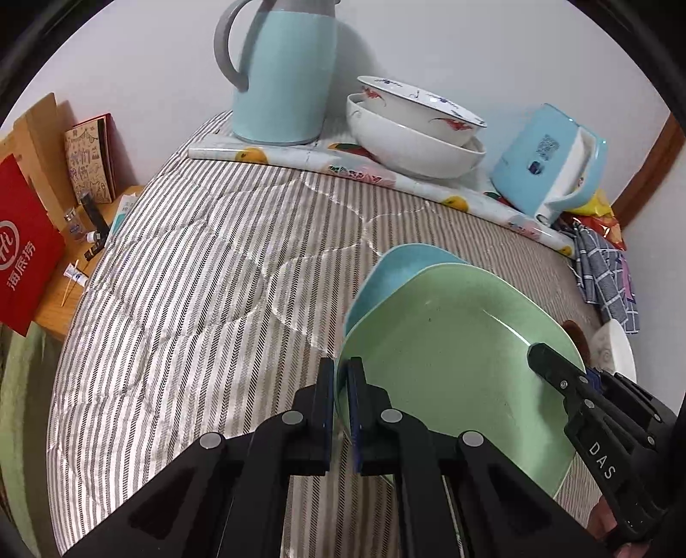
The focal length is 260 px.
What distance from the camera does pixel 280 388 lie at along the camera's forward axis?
16.1cm

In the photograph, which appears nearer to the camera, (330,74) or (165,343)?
(165,343)

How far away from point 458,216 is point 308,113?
0.750 ft

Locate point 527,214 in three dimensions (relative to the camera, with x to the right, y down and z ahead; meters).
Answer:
(0.307, -0.136, 0.333)

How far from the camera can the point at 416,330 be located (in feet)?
0.523

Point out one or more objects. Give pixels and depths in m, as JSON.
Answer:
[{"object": "striped quilt", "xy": [193, 266], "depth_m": 0.189}]

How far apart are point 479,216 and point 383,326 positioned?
0.250m

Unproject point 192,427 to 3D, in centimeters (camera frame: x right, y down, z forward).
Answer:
(-9.2, 8.2, 13.4)

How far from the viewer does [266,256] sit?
20.9cm

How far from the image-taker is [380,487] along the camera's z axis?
13.8cm

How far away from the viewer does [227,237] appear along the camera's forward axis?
0.690 feet

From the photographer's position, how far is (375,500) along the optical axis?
13.3cm

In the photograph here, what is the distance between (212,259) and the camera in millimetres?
196

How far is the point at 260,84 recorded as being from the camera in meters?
0.218

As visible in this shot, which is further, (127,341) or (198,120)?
(198,120)

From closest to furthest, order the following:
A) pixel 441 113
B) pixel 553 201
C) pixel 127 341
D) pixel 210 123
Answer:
1. pixel 127 341
2. pixel 441 113
3. pixel 553 201
4. pixel 210 123

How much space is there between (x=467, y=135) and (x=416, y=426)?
31.6cm

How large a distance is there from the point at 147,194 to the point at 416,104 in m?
0.303
